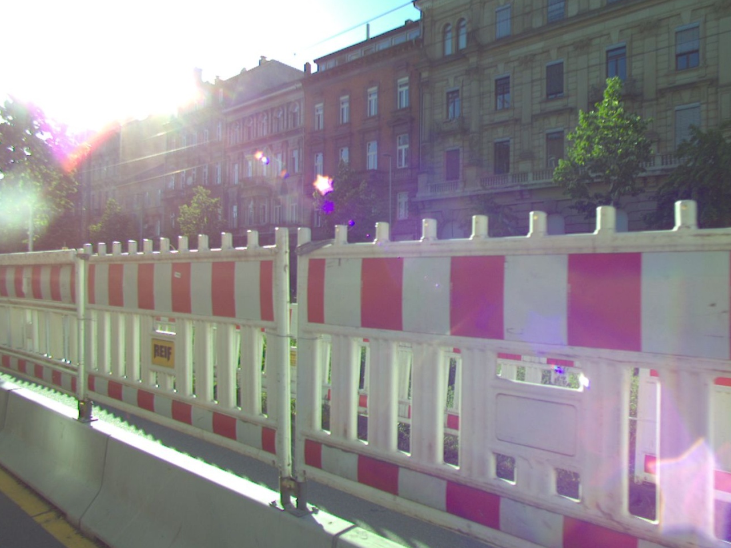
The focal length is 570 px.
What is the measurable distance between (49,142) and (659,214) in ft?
66.0

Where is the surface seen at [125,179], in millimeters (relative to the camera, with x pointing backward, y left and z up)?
(-71832, 29211, 11296)

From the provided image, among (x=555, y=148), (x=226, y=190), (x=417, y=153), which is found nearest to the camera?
(x=555, y=148)

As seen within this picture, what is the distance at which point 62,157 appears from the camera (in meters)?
13.7

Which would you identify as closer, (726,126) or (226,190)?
(726,126)

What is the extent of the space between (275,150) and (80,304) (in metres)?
46.0

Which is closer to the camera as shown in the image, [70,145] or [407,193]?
[70,145]

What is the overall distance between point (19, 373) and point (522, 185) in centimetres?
2644

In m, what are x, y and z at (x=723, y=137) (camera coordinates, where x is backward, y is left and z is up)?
(-20.91, -13.81, 5.12)

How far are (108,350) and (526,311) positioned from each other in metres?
18.6

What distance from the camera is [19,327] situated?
15.9 ft

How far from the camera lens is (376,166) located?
46.0 m

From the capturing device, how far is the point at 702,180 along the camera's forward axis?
20348 mm

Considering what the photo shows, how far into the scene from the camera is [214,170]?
55.7 metres

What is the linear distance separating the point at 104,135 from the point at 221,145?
1444 inches

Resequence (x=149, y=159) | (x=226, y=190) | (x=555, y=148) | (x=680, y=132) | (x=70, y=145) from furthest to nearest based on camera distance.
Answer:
1. (x=149, y=159)
2. (x=226, y=190)
3. (x=555, y=148)
4. (x=680, y=132)
5. (x=70, y=145)

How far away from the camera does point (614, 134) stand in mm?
14096

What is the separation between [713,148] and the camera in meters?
20.7

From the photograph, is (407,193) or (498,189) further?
(407,193)

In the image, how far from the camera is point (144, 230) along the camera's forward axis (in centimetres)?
5654

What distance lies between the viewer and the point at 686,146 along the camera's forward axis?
2120cm

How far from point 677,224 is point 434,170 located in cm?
1737

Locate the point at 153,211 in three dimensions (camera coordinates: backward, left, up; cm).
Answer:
(-6438, 2312, 673)
